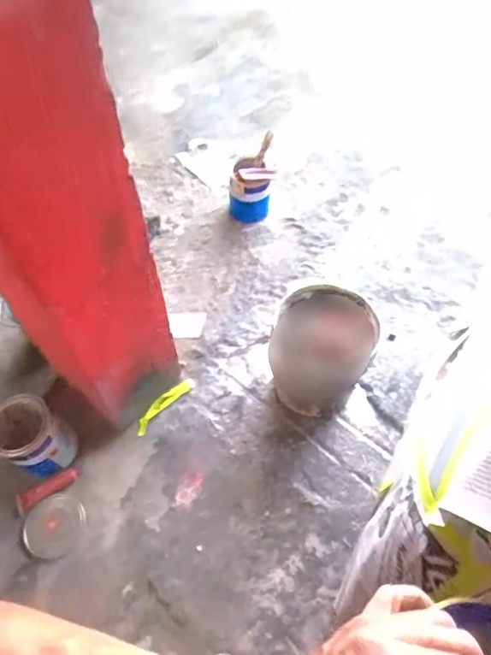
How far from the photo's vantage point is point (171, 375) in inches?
56.01

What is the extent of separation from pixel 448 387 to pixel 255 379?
28.07 inches

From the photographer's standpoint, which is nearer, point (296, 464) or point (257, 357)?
point (296, 464)

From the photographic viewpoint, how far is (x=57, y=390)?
1405 millimetres

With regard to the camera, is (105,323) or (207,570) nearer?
(105,323)

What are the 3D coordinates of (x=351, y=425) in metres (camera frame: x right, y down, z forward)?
(0.313, 0.290, 1.434)

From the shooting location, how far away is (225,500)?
1281mm

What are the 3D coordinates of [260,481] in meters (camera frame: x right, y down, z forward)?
(0.041, 0.419, 1.315)

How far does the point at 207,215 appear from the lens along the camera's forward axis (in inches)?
71.50

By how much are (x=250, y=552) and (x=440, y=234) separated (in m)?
1.247

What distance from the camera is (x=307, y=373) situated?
1.442 meters

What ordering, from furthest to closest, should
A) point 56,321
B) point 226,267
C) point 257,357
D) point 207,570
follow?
1. point 226,267
2. point 257,357
3. point 207,570
4. point 56,321

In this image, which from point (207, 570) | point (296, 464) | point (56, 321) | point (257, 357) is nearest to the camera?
point (56, 321)

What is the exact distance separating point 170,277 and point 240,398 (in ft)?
1.716

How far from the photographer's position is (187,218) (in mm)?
1884

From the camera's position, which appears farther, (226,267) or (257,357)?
(226,267)

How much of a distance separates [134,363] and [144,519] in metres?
0.415

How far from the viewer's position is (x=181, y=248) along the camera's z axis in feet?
5.791

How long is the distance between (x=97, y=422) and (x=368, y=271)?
3.443ft

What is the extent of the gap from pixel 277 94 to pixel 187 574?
73.84 inches

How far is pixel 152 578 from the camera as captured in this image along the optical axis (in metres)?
1.203

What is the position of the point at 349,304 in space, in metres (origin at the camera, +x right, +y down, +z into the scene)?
(0.287, -0.063, 1.339)

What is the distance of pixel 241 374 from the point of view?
1529 mm
